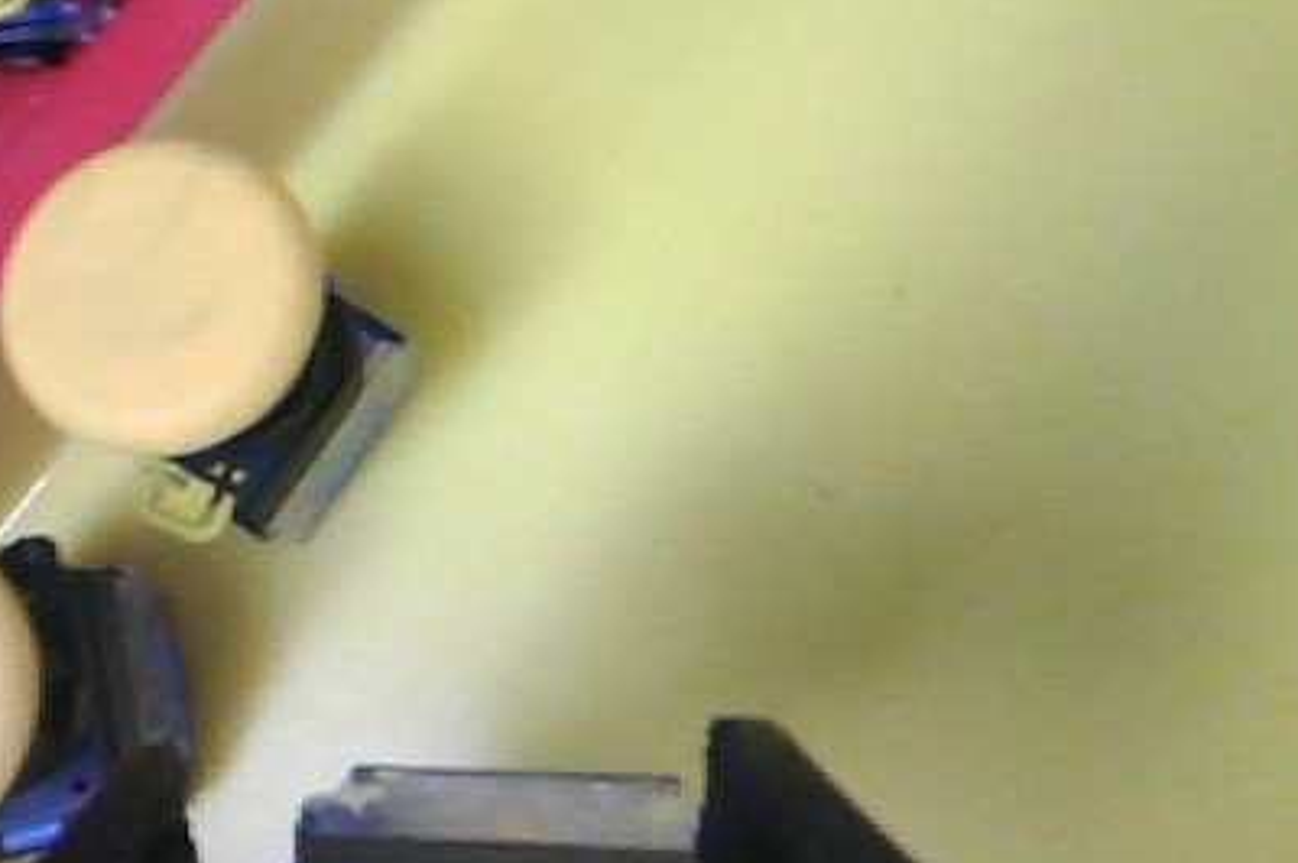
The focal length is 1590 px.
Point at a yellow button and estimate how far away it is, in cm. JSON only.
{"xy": [160, 306], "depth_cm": 18.8}
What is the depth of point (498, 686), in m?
0.25
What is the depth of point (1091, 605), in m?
0.24
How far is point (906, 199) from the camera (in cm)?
25.5
